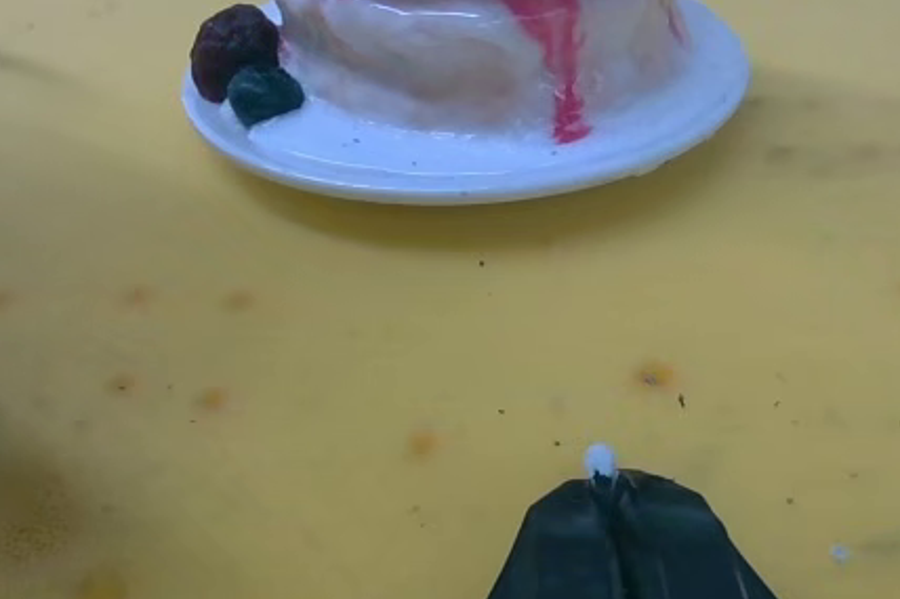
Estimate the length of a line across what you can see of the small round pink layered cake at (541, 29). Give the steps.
Real size ≈ 7.9 cm
Opposite edges: (282, 29), (684, 29)
Apparent size = 684 − 282 = 402 px
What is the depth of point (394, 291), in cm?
14.1
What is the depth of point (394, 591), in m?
0.099
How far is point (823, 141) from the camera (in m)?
0.175
